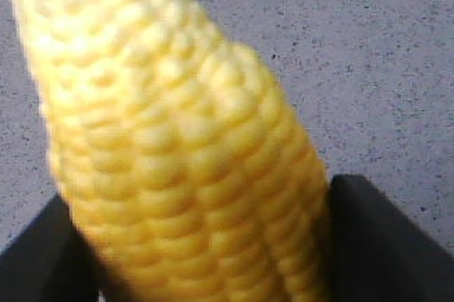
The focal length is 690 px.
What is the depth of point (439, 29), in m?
0.507
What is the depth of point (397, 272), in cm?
8.7
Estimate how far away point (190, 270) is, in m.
0.098
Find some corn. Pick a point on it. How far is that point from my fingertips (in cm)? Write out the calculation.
Where the fingertips would meet: pixel (209, 224), depth ≈ 12.0 cm
Corn: pixel (188, 171), depth ≈ 9.3 cm
Forward = object depth - fingertip depth = 9.3 - 12.0 = -2.7 cm
Right of the fingertips ≈ -0.3 cm
Down from the fingertips ≈ -1.4 cm
Straight-line distance = √(forward² + right² + down²) = √((-2.7)² + (-0.3)² + (-1.4)²) = 3.1 cm
